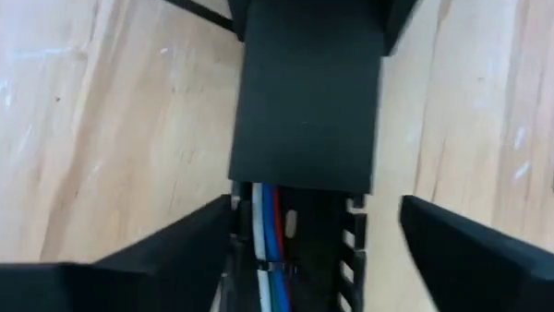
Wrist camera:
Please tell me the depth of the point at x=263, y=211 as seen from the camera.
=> about 0.115 metres
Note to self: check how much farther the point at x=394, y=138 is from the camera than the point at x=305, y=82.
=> about 0.050 metres
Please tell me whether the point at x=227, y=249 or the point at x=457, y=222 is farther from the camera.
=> the point at x=227, y=249
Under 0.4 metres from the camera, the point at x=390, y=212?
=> yes
